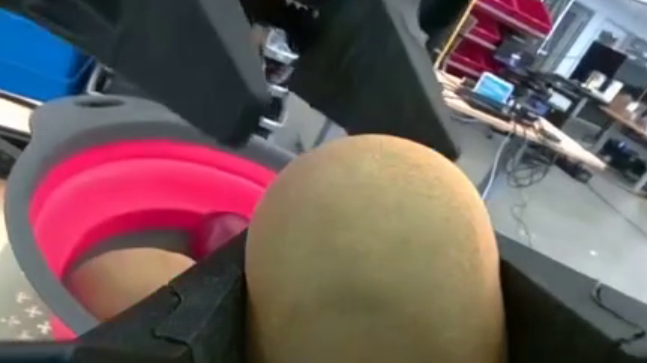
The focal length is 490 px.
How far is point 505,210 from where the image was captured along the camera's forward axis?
3.676 metres

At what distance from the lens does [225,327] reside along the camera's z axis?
0.238ft

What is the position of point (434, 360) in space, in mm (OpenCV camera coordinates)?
(17, 27, 75)

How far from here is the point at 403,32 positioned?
13.1 centimetres

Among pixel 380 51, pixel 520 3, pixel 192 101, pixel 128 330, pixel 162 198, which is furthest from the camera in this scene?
pixel 520 3

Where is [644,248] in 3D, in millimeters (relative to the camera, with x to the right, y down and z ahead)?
(2897, 599, 4416)

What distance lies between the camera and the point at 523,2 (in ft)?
15.847

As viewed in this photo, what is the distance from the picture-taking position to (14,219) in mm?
177

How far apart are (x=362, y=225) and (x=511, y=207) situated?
395.9 centimetres

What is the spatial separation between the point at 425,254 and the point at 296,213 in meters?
0.022

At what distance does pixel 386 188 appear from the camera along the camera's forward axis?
0.079 m

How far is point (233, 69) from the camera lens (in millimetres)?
79

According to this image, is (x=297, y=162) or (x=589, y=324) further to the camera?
(x=297, y=162)

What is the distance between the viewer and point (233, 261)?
0.084 metres

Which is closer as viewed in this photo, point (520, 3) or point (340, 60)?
point (340, 60)

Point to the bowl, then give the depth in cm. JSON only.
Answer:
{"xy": [113, 191], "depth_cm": 27.5}

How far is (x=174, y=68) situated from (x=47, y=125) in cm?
18.3
